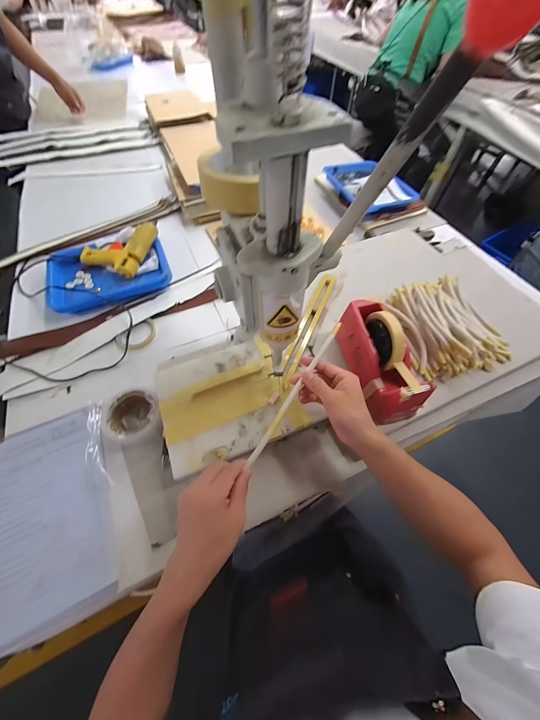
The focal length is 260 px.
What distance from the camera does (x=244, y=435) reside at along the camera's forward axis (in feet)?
1.40

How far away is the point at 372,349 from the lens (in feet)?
1.37

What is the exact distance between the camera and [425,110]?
16.6 centimetres

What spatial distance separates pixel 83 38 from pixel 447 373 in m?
2.34

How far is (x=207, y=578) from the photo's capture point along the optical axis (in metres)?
0.28

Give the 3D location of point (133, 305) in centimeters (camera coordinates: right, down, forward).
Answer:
(-32.5, -12.9, 60.9)

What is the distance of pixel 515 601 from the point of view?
25.9 centimetres

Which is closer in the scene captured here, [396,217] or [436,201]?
[396,217]

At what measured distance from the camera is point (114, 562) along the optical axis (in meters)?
0.38

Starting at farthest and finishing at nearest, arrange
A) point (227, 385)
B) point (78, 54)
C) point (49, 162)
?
point (78, 54)
point (49, 162)
point (227, 385)

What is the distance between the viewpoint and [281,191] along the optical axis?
0.20 metres

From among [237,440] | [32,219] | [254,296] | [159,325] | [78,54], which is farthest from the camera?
[78,54]

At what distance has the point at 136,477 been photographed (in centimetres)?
43.8

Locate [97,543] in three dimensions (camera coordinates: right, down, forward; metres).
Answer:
(-0.264, 0.282, 0.393)

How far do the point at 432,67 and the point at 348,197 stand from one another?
1277 millimetres

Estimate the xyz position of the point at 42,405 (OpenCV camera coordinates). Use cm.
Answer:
(-45.1, 9.0, 50.9)

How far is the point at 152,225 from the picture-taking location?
69.0 centimetres

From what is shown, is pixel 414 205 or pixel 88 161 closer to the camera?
pixel 414 205

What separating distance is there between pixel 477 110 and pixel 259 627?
2237 millimetres

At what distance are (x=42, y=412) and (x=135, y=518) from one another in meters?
0.29

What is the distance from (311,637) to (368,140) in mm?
2258

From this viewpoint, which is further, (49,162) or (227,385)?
(49,162)

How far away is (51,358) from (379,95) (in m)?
2.04
